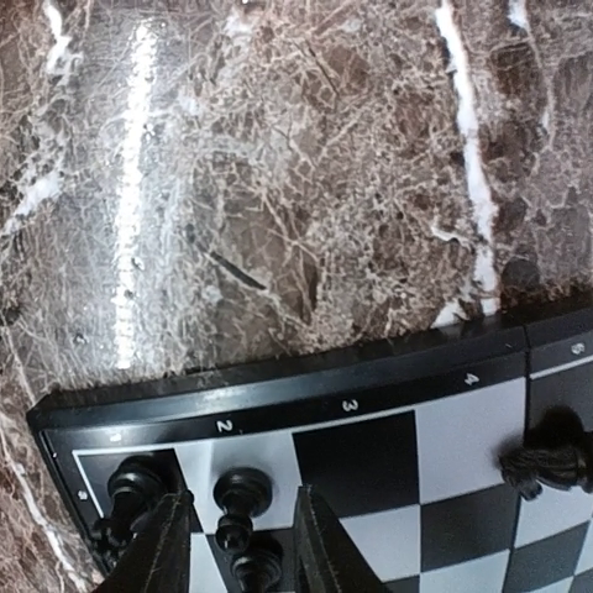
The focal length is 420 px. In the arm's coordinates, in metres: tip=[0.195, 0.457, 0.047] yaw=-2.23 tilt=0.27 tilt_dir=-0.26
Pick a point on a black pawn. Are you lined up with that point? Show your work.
Black pawn: at (240, 492)
Spot straight below the gripper: (245, 490)
Gap right in the image ~ -0.002 m
Gap up in the image ~ -0.001 m
Image right, in the arm's axes = (cos(yaw), sin(yaw)) = (cos(-2.23), sin(-2.23)) = (-0.612, -0.790)
Image up, in the arm's axes = (-sin(yaw), cos(yaw)) = (0.790, -0.612)
Move = gap right * image right + gap up * image up = -0.002 * (-0.612, -0.790) + (-0.001) * (0.790, -0.612) = (0.000, 0.002) m
Target = tip + move = (0.195, 0.457) + (0.000, 0.002) = (0.195, 0.459) m
Distance to move = sqrt(0.000**2 + 0.002**2) = 0.002 m
Lined up (within 0.02 m)? 0.002 < 0.02, so yes
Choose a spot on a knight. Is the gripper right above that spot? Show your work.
Knight: at (555, 463)
Spot straight below the gripper: (245, 490)
Gap right in the image ~ 0.084 m
Gap up in the image ~ 0.008 m
Image right, in the arm's axes = (cos(yaw), sin(yaw)) = (cos(-2.23), sin(-2.23)) = (-0.612, -0.790)
Image up, in the arm's axes = (-sin(yaw), cos(yaw)) = (0.790, -0.612)
Move = gap right * image right + gap up * image up = 0.084 * (-0.612, -0.790) + 0.008 * (0.790, -0.612) = (-0.045, -0.071) m
Target = tip + move = (0.195, 0.457) + (-0.045, -0.071) = (0.150, 0.386) m
Distance to move = sqrt((-0.045)**2 + (-0.071)**2) = 0.084 m
Lined up (within 0.02 m)? 0.084 >= 0.02, so no
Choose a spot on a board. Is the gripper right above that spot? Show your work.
Board: at (351, 377)
Spot straight below the gripper: (245, 490)
Gap right in the image ~ 0.025 m
Gap up in the image ~ 0.031 m
Image right, in the arm's axes = (cos(yaw), sin(yaw)) = (cos(-2.23), sin(-2.23)) = (-0.612, -0.790)
Image up, in the arm's axes = (-sin(yaw), cos(yaw)) = (0.790, -0.612)
Move = gap right * image right + gap up * image up = 0.025 * (-0.612, -0.790) + 0.031 * (0.790, -0.612) = (0.009, -0.039) m
Target = tip + move = (0.195, 0.457) + (0.009, -0.039) = (0.204, 0.418) m
Distance to move = sqrt(0.009**2 + (-0.039)**2) = 0.040 m
Lined up (within 0.02 m)? 0.040 >= 0.02, so no
